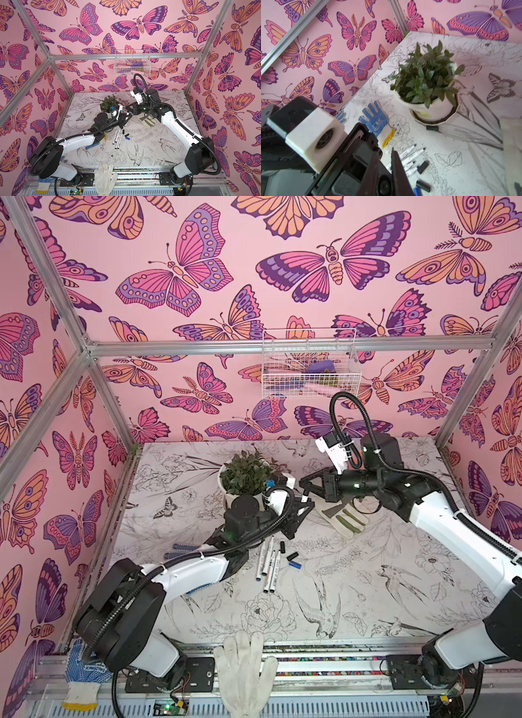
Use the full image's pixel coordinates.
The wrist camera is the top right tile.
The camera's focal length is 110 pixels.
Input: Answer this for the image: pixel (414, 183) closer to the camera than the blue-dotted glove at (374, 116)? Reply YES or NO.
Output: YES
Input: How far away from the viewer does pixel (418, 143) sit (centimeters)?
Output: 36.3
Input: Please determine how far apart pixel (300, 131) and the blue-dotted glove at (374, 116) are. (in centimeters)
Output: 42.5
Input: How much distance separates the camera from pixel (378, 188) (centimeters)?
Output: 8.7
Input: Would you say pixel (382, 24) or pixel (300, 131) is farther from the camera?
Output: pixel (382, 24)
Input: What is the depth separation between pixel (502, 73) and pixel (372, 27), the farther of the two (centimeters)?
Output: 27.8
